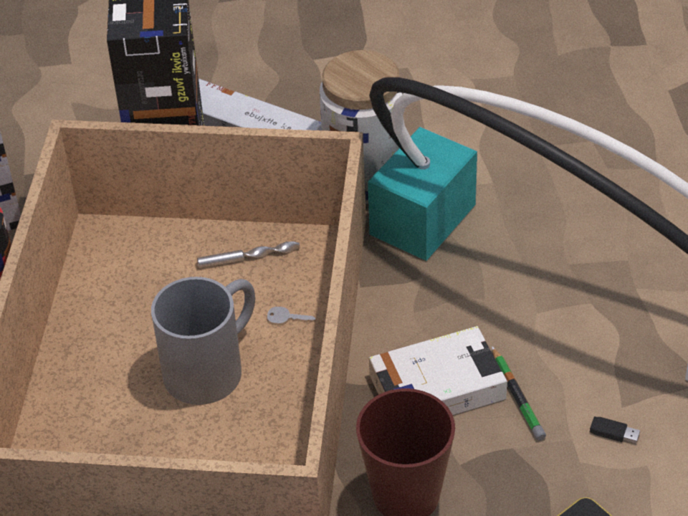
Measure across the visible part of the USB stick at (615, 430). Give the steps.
Real span ≈ 4.2 cm
Edge pixels: (591, 424), (638, 436)
Span in the image = √((638 - 591)² + (436 - 424)²) = 49 px
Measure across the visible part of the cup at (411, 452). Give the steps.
Real span ≈ 7.2 cm
Edge pixels: (361, 452), (450, 452)
Span in the image = 450 - 361 = 89 px
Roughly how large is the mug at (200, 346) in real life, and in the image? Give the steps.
Real span ≈ 11.5 cm
Edge pixels: (198, 404), (204, 278)
Span in the image = √((204 - 198)² + (404 - 278)²) = 126 px
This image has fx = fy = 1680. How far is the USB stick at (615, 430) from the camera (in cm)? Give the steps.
Distance from the camera = focal length · real span / span in the image = 1680 · 4.2 / 49 = 144.0 cm
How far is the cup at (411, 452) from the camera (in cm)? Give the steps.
Distance from the camera = focal length · real span / span in the image = 1680 · 7.2 / 89 = 135.9 cm
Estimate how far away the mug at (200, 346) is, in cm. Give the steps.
Distance from the camera = focal length · real span / span in the image = 1680 · 11.5 / 126 = 153.3 cm
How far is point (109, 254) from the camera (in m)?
1.654
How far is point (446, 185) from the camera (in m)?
1.601
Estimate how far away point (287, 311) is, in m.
1.590
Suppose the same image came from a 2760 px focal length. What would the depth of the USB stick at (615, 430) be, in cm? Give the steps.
Distance from the camera = focal length · real span / span in the image = 2760 · 4.2 / 49 = 236.6 cm
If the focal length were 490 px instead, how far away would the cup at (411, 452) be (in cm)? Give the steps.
Distance from the camera = focal length · real span / span in the image = 490 · 7.2 / 89 = 39.6 cm
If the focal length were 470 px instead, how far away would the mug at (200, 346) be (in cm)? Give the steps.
Distance from the camera = focal length · real span / span in the image = 470 · 11.5 / 126 = 42.9 cm
